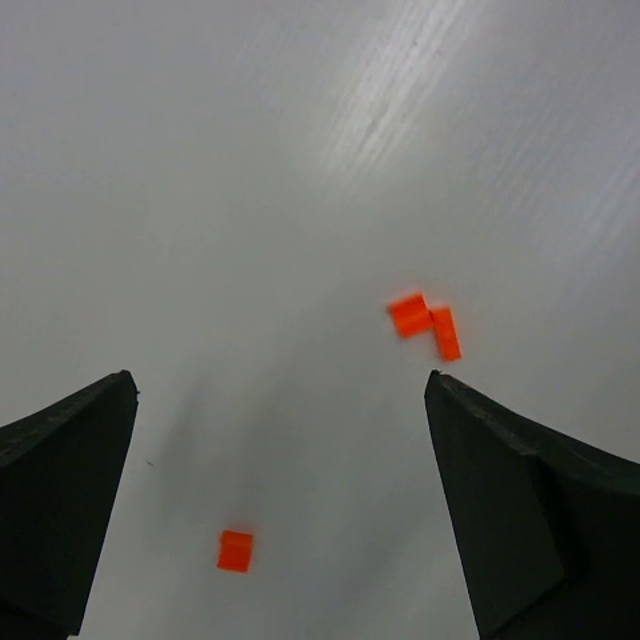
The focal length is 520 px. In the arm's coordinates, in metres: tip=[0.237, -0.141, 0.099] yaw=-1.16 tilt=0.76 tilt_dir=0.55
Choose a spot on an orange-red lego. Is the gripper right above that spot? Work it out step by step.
Orange-red lego: at (411, 314)
Where the gripper would land: (316, 335)
Offset right in the picture: about 0.044 m
Offset up in the picture: about 0.010 m
Picture right, in the arm's axes = (cos(yaw), sin(yaw)) = (cos(-1.16), sin(-1.16)) = (0.399, -0.917)
Picture up, in the arm's axes = (-sin(yaw), cos(yaw)) = (0.917, 0.399)
Move = offset right * picture right + offset up * picture up = 0.044 * (0.399, -0.917) + 0.010 * (0.917, 0.399) = (0.027, -0.036) m
Target = tip + move = (0.237, -0.141) + (0.027, -0.036) = (0.264, -0.177) m
Length of the move = sqrt(0.027^2 + (-0.036)^2) = 0.045 m
Lined up (within 0.02 m)? 0.045 >= 0.02, so no
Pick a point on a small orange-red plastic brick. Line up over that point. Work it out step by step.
Small orange-red plastic brick: at (236, 546)
Where the gripper would land: (316, 335)
Offset right in the picture: about -0.042 m
Offset up in the picture: about -0.108 m
Picture right, in the arm's axes = (cos(yaw), sin(yaw)) = (cos(-1.16), sin(-1.16)) = (0.399, -0.917)
Picture up, in the arm's axes = (-sin(yaw), cos(yaw)) = (0.917, 0.399)
Move = offset right * picture right + offset up * picture up = -0.042 * (0.399, -0.917) + (-0.108) * (0.917, 0.399) = (-0.116, -0.005) m
Target = tip + move = (0.237, -0.141) + (-0.116, -0.005) = (0.121, -0.146) m
Length of the move = sqrt((-0.116)^2 + (-0.005)^2) = 0.116 m
Lined up to begin with (within 0.02 m)? 0.116 >= 0.02, so no
